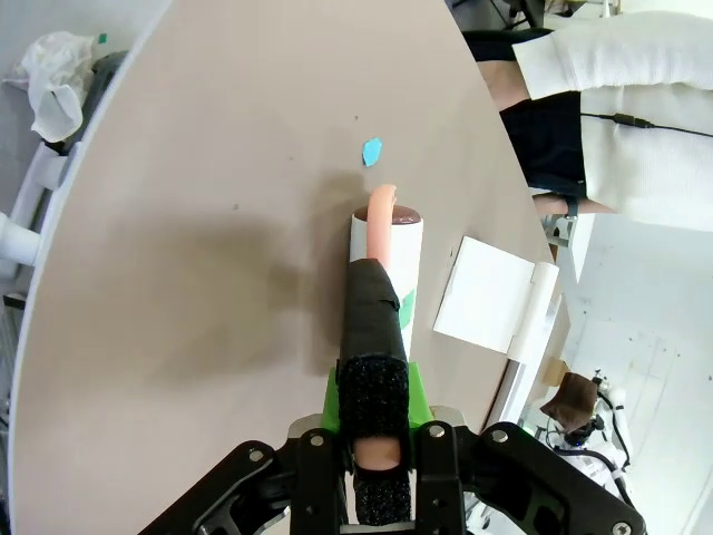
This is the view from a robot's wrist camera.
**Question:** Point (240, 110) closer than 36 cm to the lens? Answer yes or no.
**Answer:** Yes

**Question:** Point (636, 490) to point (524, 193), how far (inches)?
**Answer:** Estimated: 148.1 in.

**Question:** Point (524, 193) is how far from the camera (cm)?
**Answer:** It's roughly 53.9 cm from the lens.

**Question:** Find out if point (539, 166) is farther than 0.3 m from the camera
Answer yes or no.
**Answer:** Yes

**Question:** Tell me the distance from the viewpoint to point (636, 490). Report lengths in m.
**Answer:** Roughly 2.767 m from the viewpoint.

